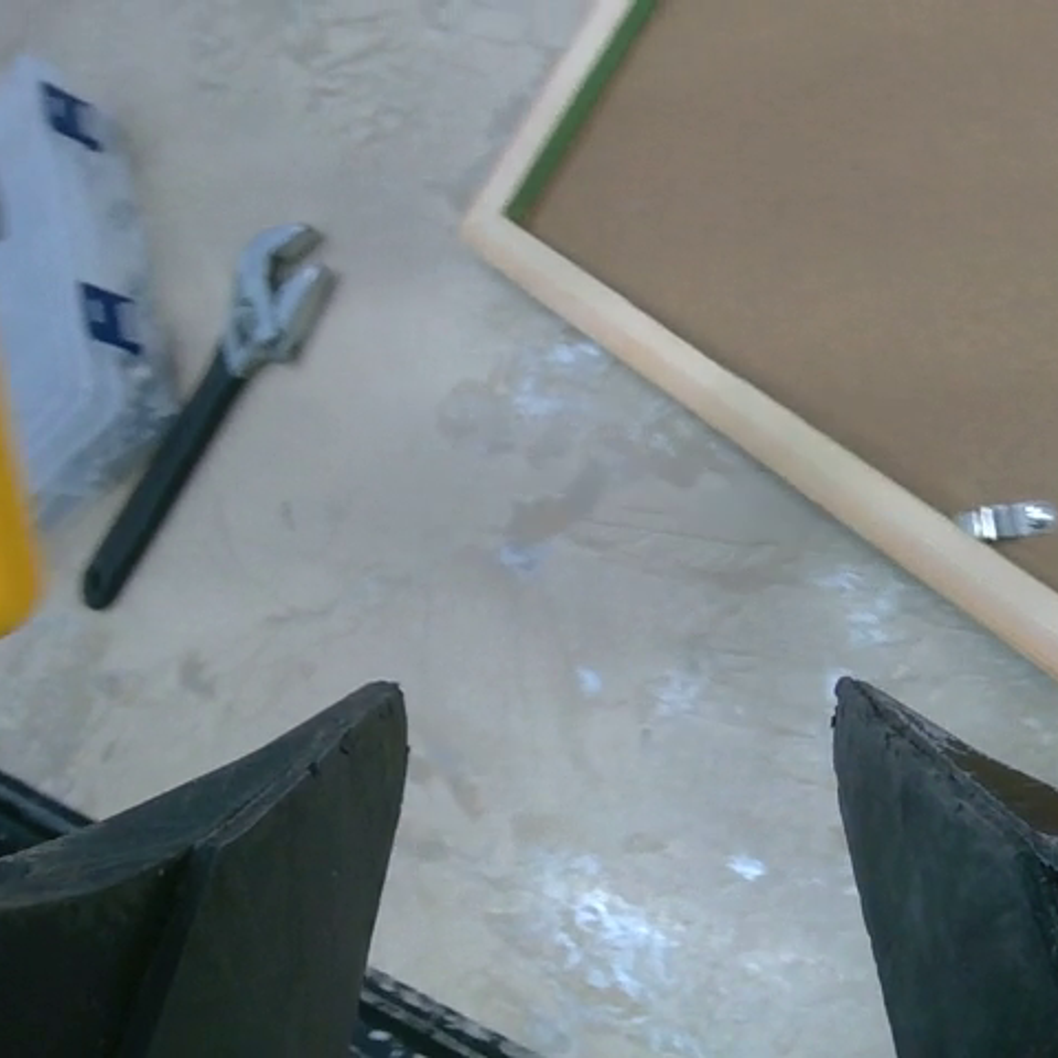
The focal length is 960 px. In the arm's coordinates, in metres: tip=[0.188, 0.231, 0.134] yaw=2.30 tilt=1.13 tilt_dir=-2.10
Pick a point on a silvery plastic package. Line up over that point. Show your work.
Silvery plastic package: pixel (71, 287)
Going straight down, the gripper lands at: (857, 731)
Gap right in the picture ≈ -0.294 m
Gap up in the picture ≈ 0.177 m
Picture right, in the arm's axes = (cos(yaw), sin(yaw)) = (cos(2.30), sin(2.30)) = (-0.666, 0.746)
Picture up, in the arm's axes = (-sin(yaw), cos(yaw)) = (-0.746, -0.666)
Move = gap right × picture right + gap up × picture up = -0.294 × (-0.666, 0.746) + 0.177 × (-0.746, -0.666) = (0.064, -0.337) m
New position = tip + move = (0.188, 0.231) + (0.064, -0.337) = (0.252, -0.106) m
Length of the move = √(0.064² + (-0.337)²) = 0.343 m
Lined up to begin with (within 0.02 m)? 0.343 ≥ 0.02, so no
